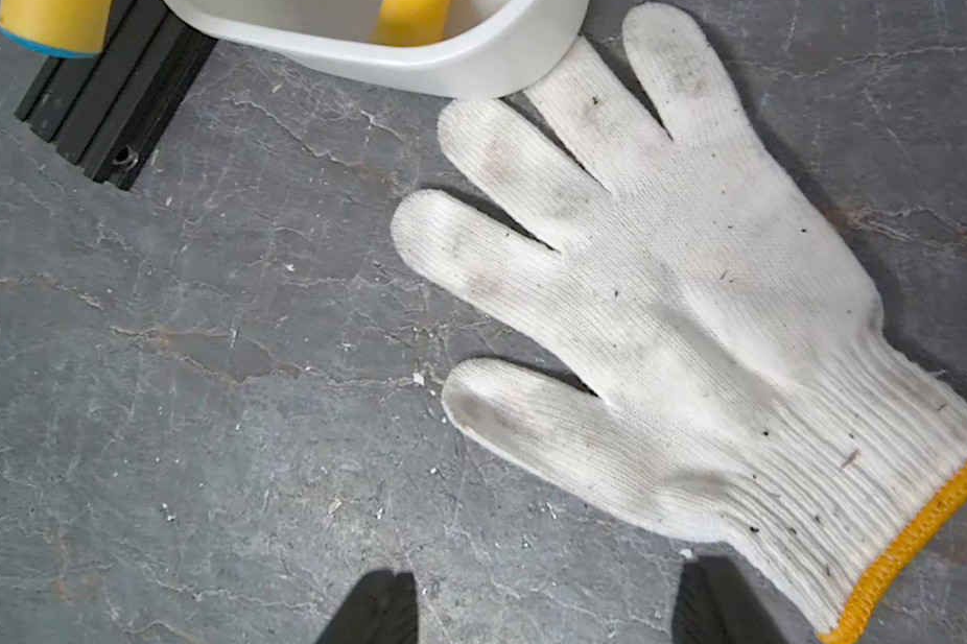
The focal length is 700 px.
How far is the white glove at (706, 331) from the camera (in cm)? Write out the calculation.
Physical span ~ 12.6 cm
Endpoints: (525, 469), (835, 234)
Span in pixels = sqrt((835 - 525)**2 + (469 - 234)**2) = 389 px
Depth = focal length * physical span / span in pixels = 700 * 12.6 / 389 = 22.7 cm
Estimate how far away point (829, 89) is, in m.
0.248
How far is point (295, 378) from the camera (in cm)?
28.1
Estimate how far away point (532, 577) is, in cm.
24.3
